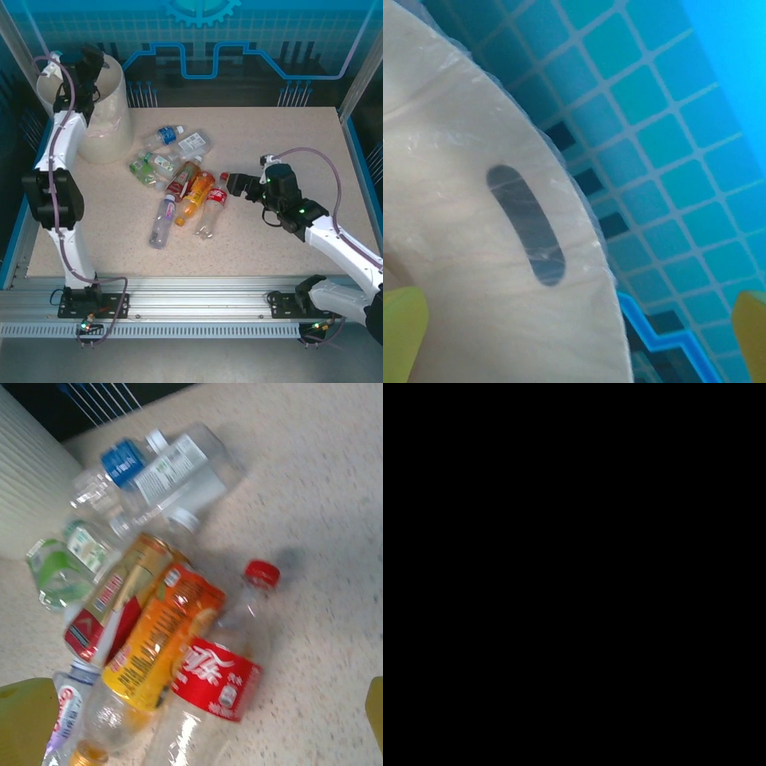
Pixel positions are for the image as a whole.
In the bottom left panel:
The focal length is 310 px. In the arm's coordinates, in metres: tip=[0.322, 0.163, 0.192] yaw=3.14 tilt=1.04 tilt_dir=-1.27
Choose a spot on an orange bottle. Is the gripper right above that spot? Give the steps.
Orange bottle: pixel (159, 642)
Where the gripper would land: (320, 727)
Error right in the image ≈ -0.111 m
Error up in the image ≈ 0.066 m
Image right, in the arm's axes = (cos(yaw), sin(yaw)) = (cos(3.14), sin(3.14)) = (-1.000, 0.002)
Image up, in the arm's axes = (-sin(yaw), cos(yaw)) = (-0.002, -1.000)
Move = error right × image right + error up × image up = -0.111 × (-1.000, 0.002) + 0.066 × (-0.002, -1.000) = (0.111, -0.066) m
Target = tip + move = (0.322, 0.163) + (0.111, -0.066) = (0.433, 0.097) m
Distance to move = √(0.111² + (-0.066)²) = 0.129 m
Lined up (within 0.02 m)? 0.129 ≥ 0.02, so no
